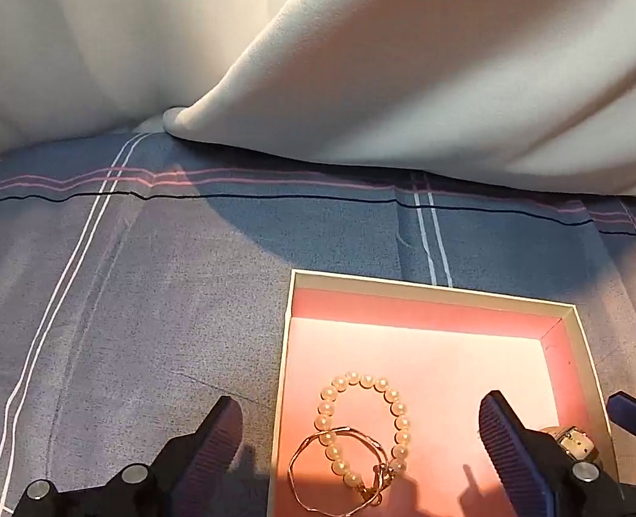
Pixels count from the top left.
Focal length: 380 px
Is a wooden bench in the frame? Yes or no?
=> no
